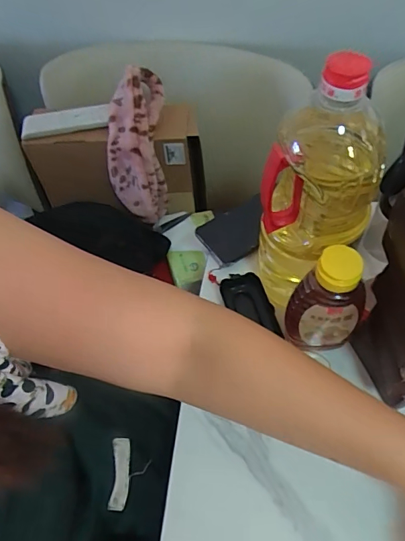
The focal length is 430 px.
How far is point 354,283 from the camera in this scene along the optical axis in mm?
385

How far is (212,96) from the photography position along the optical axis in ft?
2.645

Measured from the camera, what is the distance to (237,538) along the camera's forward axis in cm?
42.1

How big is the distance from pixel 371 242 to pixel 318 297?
0.454ft

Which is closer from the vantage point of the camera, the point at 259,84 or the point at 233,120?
the point at 259,84

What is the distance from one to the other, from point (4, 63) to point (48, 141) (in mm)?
204

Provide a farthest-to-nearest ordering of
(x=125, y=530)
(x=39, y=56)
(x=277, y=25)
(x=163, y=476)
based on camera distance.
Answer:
(x=39, y=56) > (x=277, y=25) > (x=163, y=476) > (x=125, y=530)

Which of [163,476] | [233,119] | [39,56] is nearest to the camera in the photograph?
[163,476]

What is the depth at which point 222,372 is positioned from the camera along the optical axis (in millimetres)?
326

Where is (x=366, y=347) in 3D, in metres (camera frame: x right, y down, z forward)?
(0.179, 0.084, 0.471)

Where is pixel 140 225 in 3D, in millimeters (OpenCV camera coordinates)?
(-103, -75, 718)

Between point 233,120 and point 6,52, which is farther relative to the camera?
point 233,120

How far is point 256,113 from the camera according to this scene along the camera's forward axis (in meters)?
0.805

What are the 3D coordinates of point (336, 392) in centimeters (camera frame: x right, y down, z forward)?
(9.9, 9.0, 31.7)

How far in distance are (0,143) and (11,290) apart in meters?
0.679

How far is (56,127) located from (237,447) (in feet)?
1.736

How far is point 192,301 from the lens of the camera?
1.125 ft

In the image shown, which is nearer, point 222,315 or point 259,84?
point 222,315

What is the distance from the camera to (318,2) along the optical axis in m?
0.533

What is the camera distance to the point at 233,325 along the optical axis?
1.124 ft

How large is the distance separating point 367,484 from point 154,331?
28.8cm

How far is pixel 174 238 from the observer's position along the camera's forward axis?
2.336 ft

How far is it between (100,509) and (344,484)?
24.6cm
